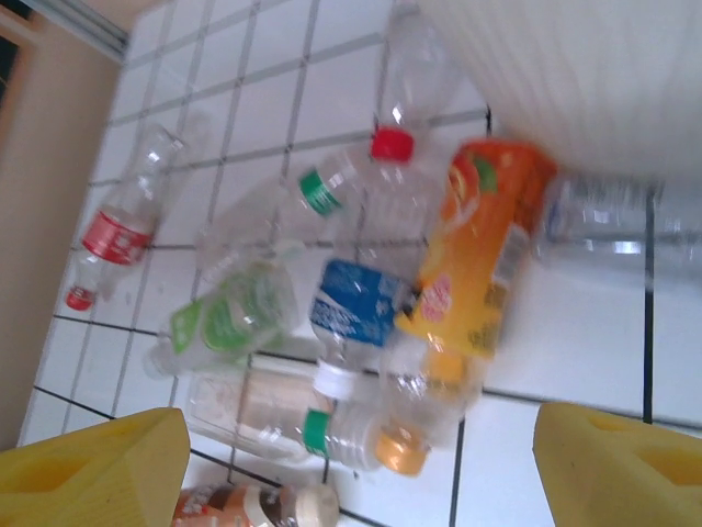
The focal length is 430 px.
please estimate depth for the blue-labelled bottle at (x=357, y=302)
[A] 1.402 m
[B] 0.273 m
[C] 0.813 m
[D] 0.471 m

B

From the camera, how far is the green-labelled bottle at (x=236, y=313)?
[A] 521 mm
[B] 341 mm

B

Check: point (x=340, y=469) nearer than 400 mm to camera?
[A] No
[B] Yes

B

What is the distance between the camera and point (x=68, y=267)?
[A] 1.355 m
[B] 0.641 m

B

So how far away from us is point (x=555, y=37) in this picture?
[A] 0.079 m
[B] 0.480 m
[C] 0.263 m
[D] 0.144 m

D

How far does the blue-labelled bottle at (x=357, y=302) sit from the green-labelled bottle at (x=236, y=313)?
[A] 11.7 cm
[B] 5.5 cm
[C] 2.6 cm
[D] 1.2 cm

A

